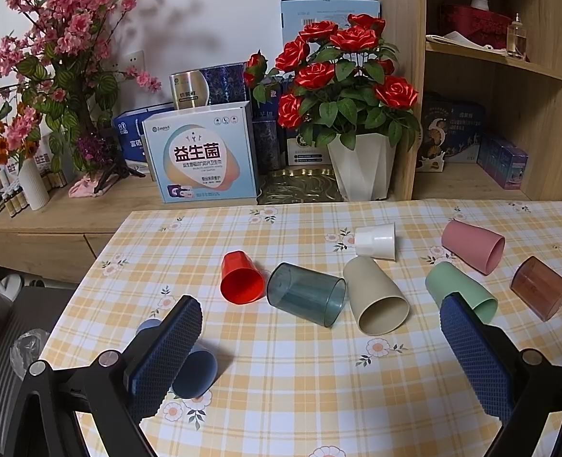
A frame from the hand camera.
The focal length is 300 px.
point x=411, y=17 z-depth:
0.419 m.
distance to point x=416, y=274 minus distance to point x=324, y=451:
0.197 m.
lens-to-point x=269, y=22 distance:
0.735 m.
